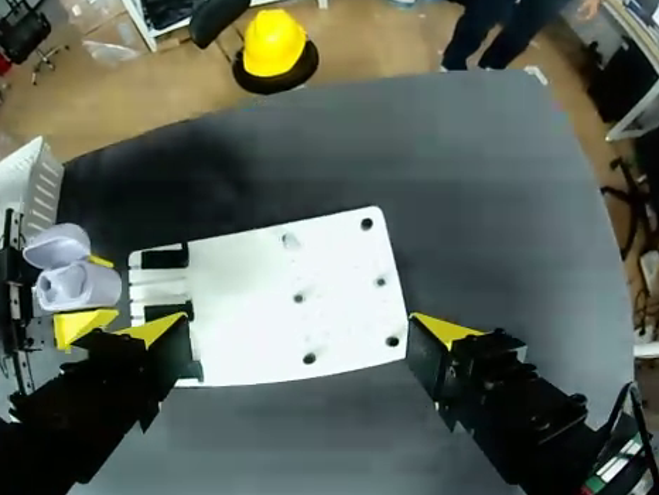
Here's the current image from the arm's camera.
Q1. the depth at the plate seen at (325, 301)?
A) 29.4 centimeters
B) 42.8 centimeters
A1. A

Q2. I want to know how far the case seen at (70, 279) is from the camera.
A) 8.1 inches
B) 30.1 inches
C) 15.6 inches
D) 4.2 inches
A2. D

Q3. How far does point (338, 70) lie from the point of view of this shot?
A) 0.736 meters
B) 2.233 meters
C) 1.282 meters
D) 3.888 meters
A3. C

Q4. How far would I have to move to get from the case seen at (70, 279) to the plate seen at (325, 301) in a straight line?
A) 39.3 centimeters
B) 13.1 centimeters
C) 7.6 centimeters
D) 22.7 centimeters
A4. D

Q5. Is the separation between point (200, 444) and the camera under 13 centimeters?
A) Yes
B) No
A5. B

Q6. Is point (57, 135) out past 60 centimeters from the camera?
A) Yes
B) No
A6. A

